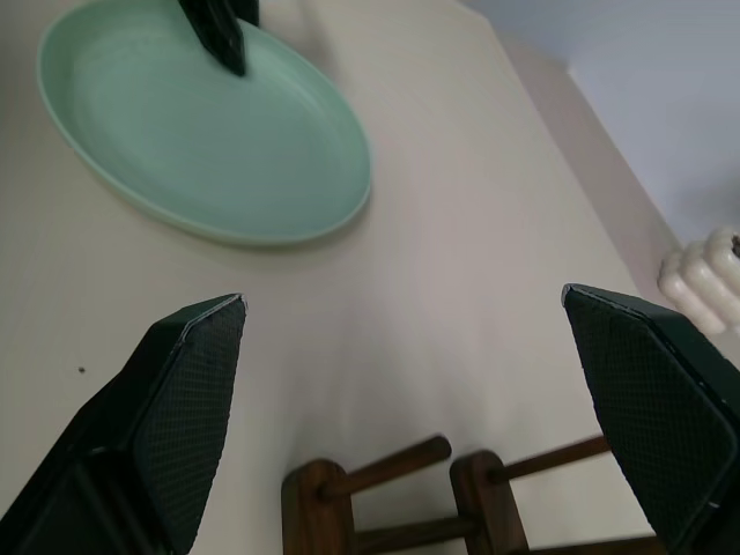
Which has the larger depth value, the spot at (227, 227) or the spot at (663, 491)? Answer in a sentence.
Answer:
Of the pair the spot at (227, 227) and the spot at (663, 491), the one farther out is the spot at (227, 227).
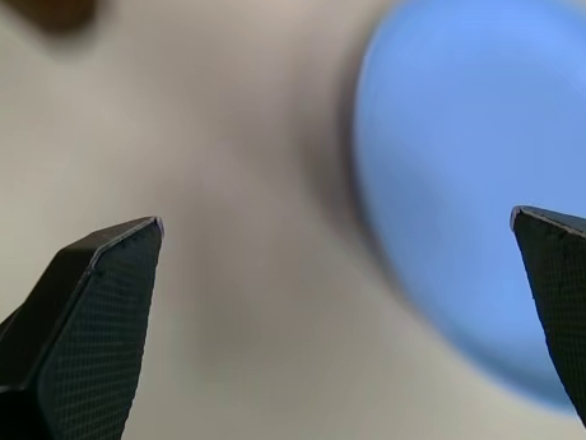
Which has the larger depth value, the spot at (353, 129) or the spot at (538, 291)? Answer in a sentence.
Answer:
Of the pair the spot at (353, 129) and the spot at (538, 291), the one farther out is the spot at (353, 129).
